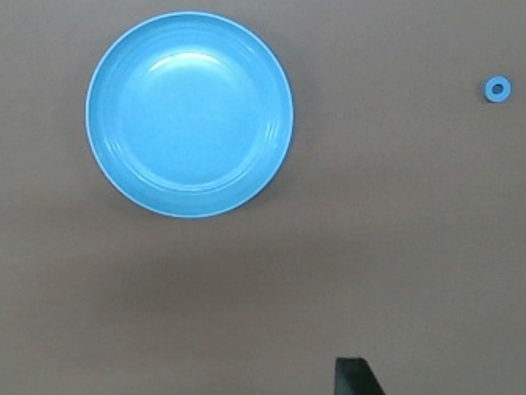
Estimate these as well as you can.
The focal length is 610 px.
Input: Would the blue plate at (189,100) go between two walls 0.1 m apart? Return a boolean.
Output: false
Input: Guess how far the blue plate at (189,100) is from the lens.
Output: 58.8 cm
